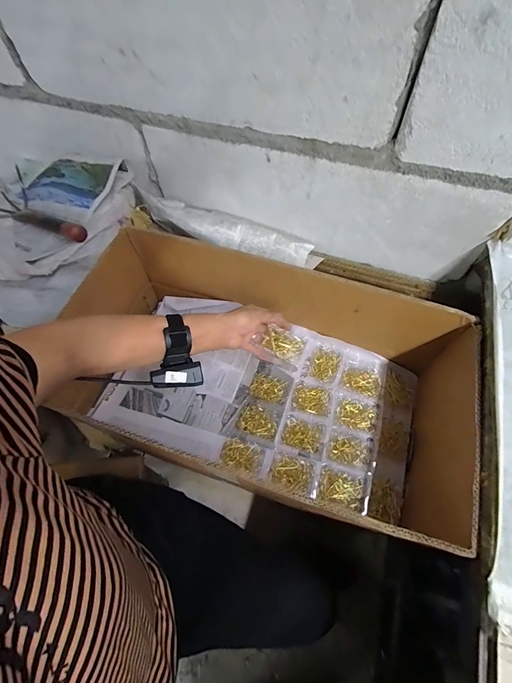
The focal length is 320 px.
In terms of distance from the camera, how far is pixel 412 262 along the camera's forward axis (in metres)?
0.600

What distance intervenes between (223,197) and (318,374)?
388 mm

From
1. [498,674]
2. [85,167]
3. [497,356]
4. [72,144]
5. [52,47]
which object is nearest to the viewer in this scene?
[498,674]

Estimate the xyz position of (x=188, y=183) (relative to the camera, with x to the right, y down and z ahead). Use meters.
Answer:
(-0.129, -0.303, 0.617)

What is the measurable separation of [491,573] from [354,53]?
22.89 inches

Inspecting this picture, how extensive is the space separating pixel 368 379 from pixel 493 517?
30.9 centimetres

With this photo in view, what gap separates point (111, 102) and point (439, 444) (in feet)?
2.597

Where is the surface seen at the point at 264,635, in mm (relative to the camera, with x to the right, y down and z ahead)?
(13, 459, 502)

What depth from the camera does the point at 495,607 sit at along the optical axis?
311mm

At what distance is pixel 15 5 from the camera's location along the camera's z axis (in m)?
0.455

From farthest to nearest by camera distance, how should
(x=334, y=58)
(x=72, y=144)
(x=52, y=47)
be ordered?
(x=72, y=144), (x=52, y=47), (x=334, y=58)

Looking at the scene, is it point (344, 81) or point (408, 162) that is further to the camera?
point (408, 162)

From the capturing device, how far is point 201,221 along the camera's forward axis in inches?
23.53

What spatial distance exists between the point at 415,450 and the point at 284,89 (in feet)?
1.957

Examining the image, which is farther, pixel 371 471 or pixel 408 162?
pixel 371 471

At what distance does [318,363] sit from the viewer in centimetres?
64.6

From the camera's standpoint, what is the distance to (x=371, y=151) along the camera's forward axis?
17.90 inches

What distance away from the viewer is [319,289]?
1.760 feet

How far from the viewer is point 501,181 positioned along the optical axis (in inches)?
16.95

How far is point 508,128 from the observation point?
38.5 centimetres

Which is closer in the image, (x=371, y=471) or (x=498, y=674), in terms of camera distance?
(x=498, y=674)

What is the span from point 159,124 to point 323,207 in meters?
0.305

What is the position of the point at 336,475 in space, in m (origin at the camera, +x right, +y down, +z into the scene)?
(0.136, 0.226, 0.544)
